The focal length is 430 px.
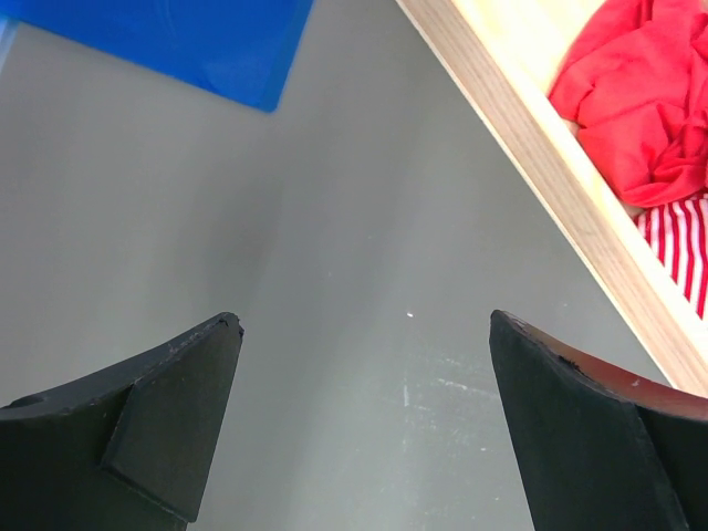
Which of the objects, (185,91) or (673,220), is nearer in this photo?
(185,91)

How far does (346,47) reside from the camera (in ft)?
1.078

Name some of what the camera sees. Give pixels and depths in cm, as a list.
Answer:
- bare grey table (333, 221): 32.0 cm

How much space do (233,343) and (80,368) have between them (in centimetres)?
20.3

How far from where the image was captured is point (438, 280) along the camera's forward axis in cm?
33.2

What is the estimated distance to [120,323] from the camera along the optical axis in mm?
289

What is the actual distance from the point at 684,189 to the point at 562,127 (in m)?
0.109

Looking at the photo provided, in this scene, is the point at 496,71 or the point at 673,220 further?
the point at 673,220

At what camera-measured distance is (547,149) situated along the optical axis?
1.015 ft

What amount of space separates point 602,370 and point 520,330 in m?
0.031

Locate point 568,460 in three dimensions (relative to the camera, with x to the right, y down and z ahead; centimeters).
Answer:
(4.4, 4.1, 9.1)

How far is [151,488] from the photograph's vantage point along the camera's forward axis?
8.9cm

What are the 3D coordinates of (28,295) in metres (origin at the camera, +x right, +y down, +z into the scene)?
(-0.217, 0.019, 0.280)

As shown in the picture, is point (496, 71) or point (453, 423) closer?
point (496, 71)

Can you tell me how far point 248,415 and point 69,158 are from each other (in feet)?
0.699

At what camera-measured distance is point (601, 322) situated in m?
0.357

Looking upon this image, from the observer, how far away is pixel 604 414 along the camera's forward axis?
77mm

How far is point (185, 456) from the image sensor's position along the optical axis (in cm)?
10.6
